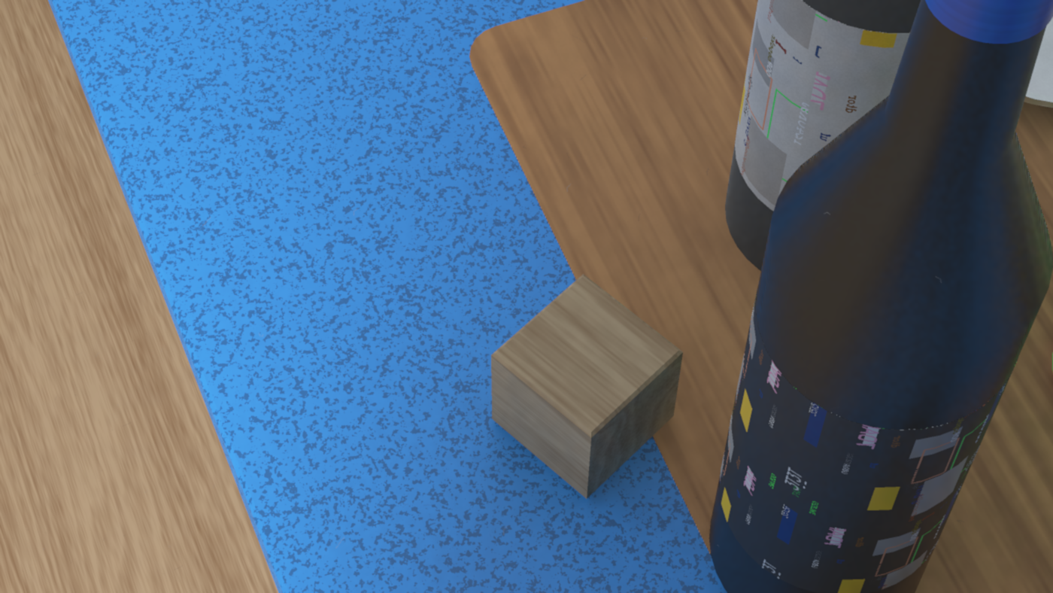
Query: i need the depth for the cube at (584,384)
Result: It's about 63.7 cm away.
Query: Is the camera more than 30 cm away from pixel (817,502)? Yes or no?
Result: yes
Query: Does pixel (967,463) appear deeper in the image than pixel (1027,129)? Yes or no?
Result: no
